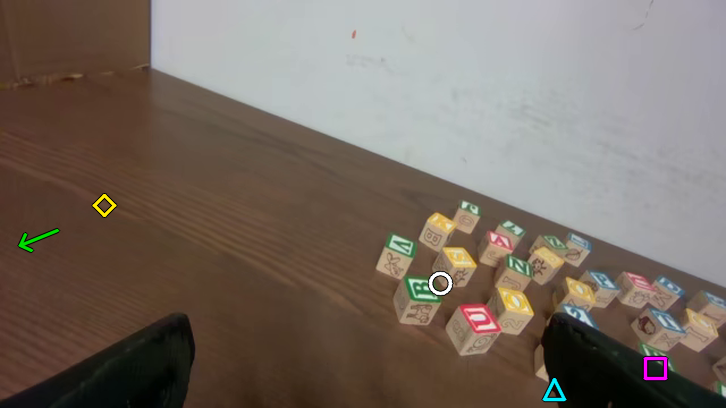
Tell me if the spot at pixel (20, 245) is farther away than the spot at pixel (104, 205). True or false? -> False
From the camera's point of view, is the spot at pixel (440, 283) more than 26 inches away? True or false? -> False
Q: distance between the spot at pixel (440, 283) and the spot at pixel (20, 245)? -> 14 inches
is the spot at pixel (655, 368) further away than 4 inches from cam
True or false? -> False
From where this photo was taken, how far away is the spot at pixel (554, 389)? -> 4 inches
